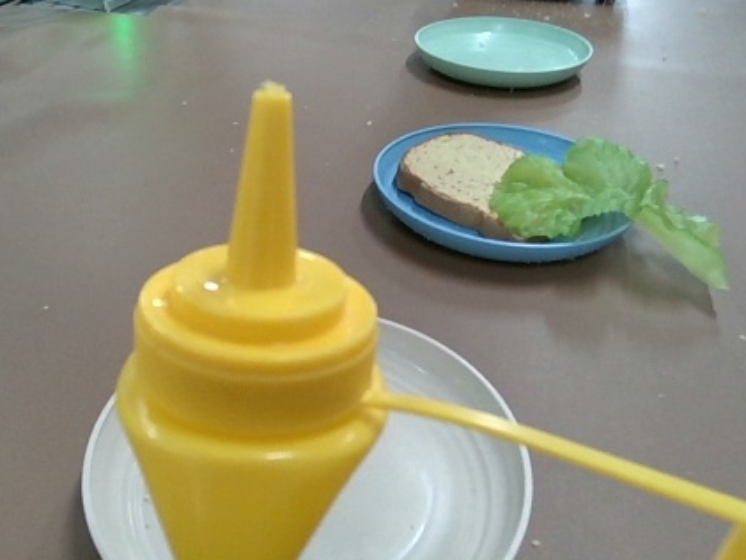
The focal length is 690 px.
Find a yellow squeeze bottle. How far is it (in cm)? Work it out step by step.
Location: (247, 378)
Opposite edges: (134, 352), (359, 460)
Span in the image = √((359 - 134)² + (460 - 352)²) = 250 px
Physical span ≈ 3.6 cm
Distance from the camera = focal length · physical span / span in the image = 690 · 3.6 / 250 = 9.9 cm
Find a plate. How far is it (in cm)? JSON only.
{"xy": [424, 528], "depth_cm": 30.0}
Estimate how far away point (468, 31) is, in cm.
84.6
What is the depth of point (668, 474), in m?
0.332
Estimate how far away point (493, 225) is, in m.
0.482
